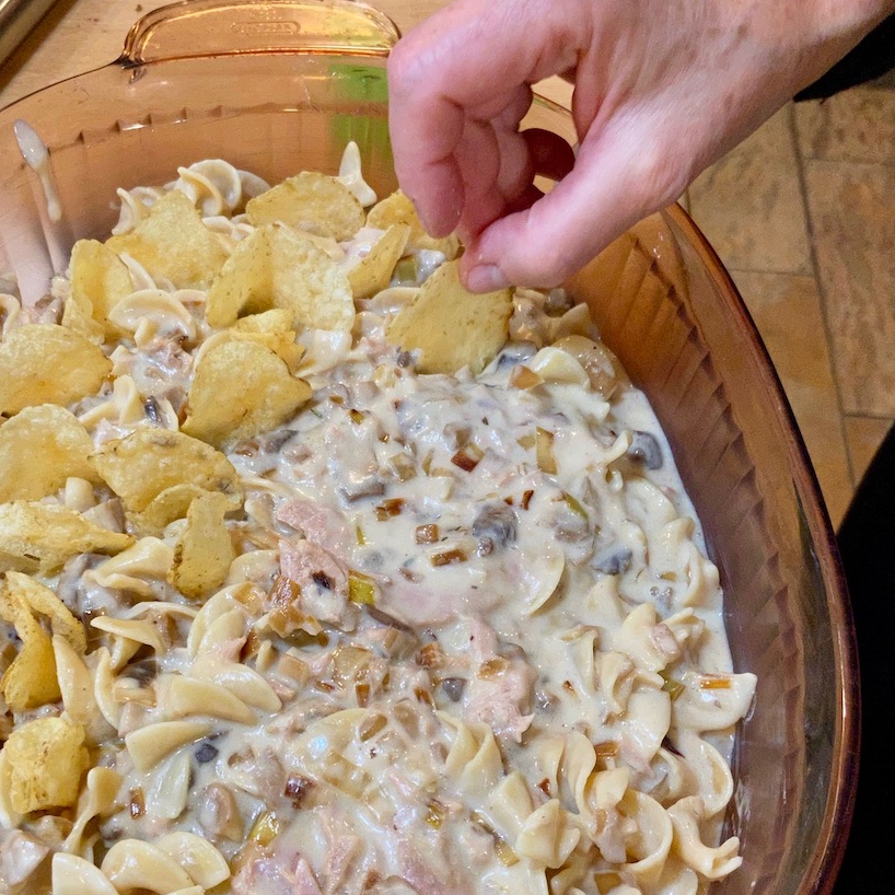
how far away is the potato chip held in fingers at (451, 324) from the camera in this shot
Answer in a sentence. The depth is 0.459 m.
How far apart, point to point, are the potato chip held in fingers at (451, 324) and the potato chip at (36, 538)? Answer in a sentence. That's roughly 0.130 m.
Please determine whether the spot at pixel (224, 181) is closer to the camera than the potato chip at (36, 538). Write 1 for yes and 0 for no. 0
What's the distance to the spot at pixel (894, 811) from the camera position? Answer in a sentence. I'd say 0.498 m.
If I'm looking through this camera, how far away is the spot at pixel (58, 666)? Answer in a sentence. It's roughly 0.405 m from the lens.
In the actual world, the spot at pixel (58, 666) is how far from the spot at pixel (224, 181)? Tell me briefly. Close to 0.185 m.
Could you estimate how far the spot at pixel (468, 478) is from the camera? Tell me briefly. About 0.446 m from the camera.
